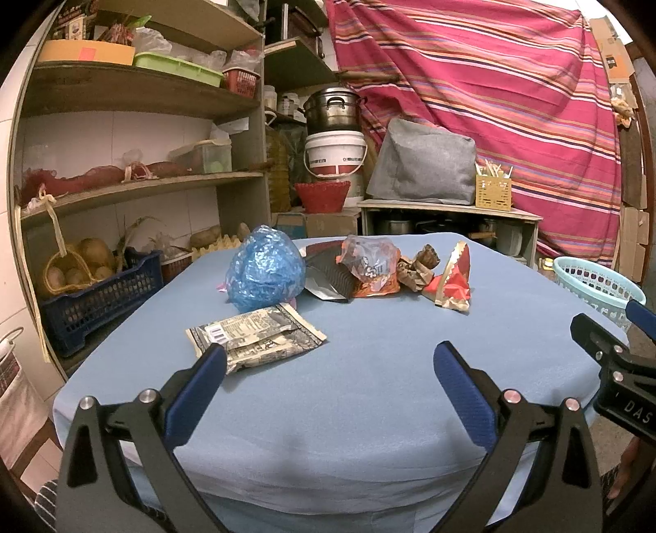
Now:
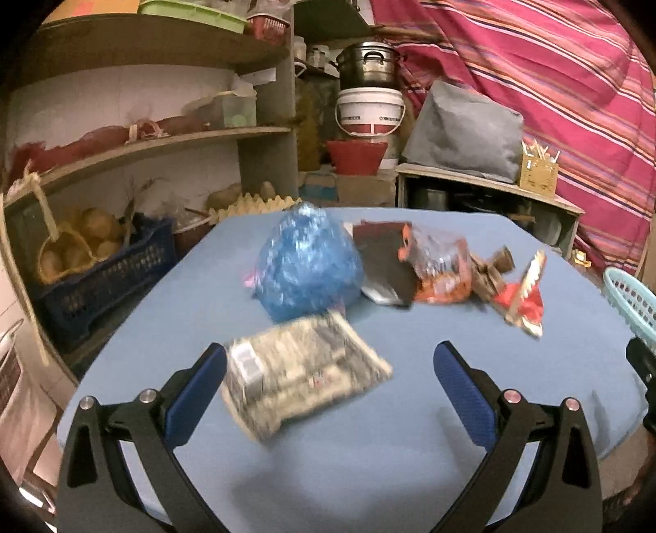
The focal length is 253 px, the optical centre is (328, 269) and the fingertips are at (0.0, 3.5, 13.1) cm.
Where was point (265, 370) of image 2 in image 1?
[229, 339]
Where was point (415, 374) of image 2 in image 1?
[347, 341]
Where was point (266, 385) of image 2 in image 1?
[229, 348]
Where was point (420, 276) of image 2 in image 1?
[358, 277]
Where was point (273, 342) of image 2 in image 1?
[238, 324]
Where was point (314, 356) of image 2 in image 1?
[266, 331]
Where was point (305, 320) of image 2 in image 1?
[262, 310]
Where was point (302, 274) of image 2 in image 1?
[260, 276]
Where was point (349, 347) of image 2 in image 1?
[294, 324]
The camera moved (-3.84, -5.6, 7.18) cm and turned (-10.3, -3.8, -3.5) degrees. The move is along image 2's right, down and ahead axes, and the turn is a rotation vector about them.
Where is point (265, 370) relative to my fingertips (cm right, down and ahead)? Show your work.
In image 1: (229, 339)
Lens distortion: small
With the camera's turn undone = (229, 339) rotated by (10.3, 3.8, 3.5) degrees = (248, 286)
Shift in y = 286 − 370 = -84 px
Pixels from centre = 286 − 269 = 17 px
Depth = (focal length × move down − pixels from centre × move ahead) ÷ shift = (253 × (-5.6) − 17 × 7.18) ÷ (-84) = (-1416.8 − 122.06) ÷ (-84) = -1538.86 ÷ (-84) = 18.3 cm
Right of the camera ≈ -5.0 cm
Down from the camera ≈ 8.0 cm
From the fingertips = (right, down, depth) − fingertips = (-5.0, 8.0, 18.3) − (0.0, 3.5, 13.1) = (-5.0, 4.5, 5.2) cm
Between the fingers? no
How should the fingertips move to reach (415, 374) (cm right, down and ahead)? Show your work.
In image 1: (347, 341)
Lens distortion: too large to triangulate
Depth by eye ≈ 18.6 cm
Right of the camera ≈ 7.1 cm
Down from the camera ≈ 8.6 cm
From the fingertips = (right, down, depth) − fingertips = (7.1, 8.6, 18.6) − (0.0, 3.5, 13.1) = (7.1, 5.1, 5.5) cm
Between the fingers? no
